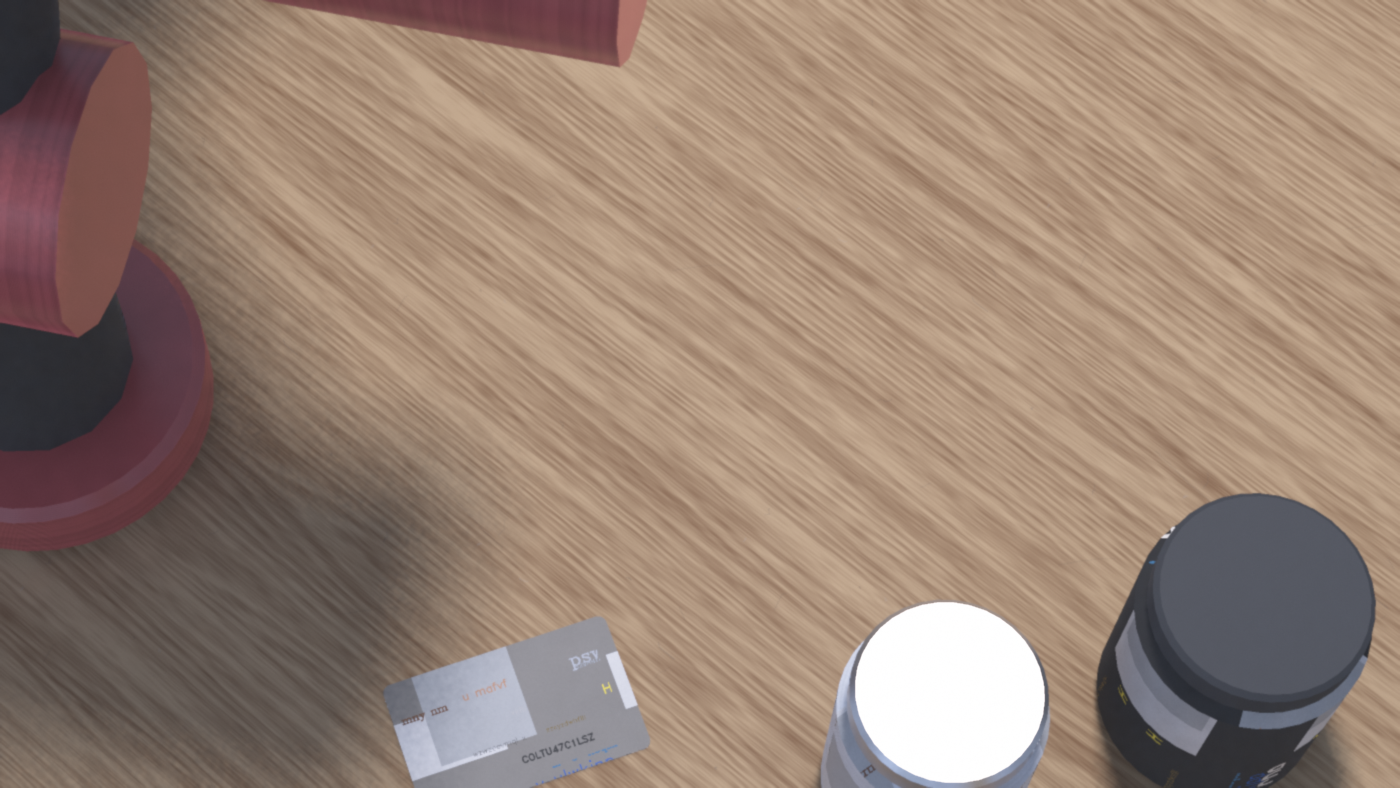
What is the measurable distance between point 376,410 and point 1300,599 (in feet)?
1.171

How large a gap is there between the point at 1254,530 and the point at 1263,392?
0.498 feet

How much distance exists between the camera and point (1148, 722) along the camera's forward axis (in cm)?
99.4

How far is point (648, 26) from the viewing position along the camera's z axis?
1.166 metres

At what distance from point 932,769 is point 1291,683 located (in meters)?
0.123

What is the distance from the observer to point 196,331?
106.4 cm

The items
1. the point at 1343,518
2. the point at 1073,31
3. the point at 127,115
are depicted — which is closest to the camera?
the point at 127,115

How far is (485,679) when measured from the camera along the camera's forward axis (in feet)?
3.424

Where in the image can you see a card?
(519, 712)

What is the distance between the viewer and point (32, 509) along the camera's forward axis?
3.378 ft

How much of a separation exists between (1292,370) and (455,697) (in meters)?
0.348

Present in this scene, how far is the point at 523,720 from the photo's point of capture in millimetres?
1037

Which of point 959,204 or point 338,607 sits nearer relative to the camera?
point 338,607

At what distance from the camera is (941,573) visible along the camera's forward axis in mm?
1068

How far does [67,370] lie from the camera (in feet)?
3.268

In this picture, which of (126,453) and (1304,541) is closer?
(1304,541)

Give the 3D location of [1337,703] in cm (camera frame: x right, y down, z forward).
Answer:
(21.5, 10.4, 96.0)

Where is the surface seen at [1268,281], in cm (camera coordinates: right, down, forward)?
(22.4, -4.4, 112.5)
